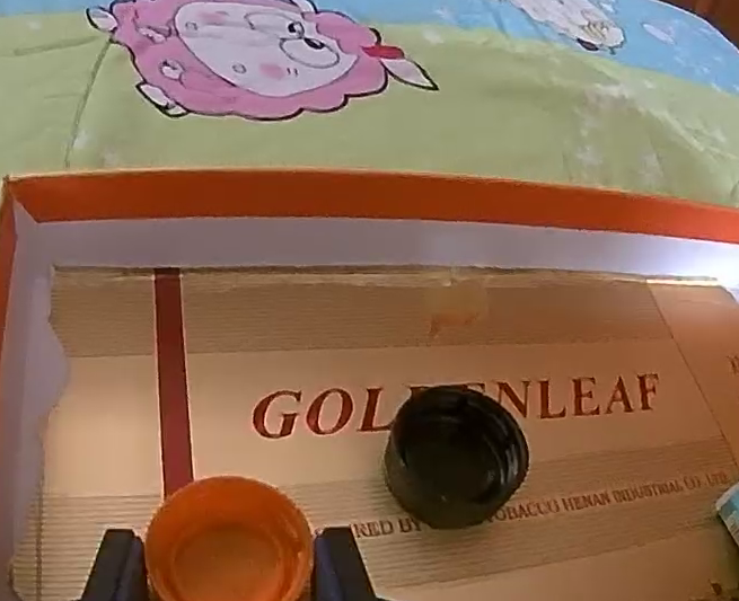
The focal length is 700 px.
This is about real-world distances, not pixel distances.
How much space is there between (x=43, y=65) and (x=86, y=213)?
0.382 ft

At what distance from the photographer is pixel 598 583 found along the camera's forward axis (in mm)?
139

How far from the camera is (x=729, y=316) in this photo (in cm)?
21.4

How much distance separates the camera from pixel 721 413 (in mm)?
183

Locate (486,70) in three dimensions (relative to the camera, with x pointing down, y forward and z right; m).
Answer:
(-0.099, 0.286, 0.053)

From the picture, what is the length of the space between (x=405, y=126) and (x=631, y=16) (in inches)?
10.28

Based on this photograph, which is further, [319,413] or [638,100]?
[638,100]

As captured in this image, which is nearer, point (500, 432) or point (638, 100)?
point (500, 432)

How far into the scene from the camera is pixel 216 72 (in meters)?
0.241

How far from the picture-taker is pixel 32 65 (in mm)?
225

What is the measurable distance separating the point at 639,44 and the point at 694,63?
0.045m

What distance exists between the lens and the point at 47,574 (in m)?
0.110

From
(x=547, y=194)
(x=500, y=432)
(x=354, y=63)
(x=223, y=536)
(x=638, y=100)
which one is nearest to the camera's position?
(x=223, y=536)

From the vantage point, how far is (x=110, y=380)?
144mm

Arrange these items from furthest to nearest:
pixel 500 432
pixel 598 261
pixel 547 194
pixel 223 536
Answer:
pixel 598 261, pixel 547 194, pixel 500 432, pixel 223 536

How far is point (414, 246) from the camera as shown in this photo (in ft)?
0.593

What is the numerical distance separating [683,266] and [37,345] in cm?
19.3

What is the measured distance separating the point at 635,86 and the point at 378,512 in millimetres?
279

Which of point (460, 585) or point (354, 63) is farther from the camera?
point (354, 63)

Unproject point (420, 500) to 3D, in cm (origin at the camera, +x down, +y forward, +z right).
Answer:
(3.9, 13.5, 1.1)

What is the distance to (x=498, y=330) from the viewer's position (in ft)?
0.596

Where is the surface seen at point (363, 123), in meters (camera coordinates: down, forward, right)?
(-0.062, 0.238, -0.001)

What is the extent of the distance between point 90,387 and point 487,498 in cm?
8.8
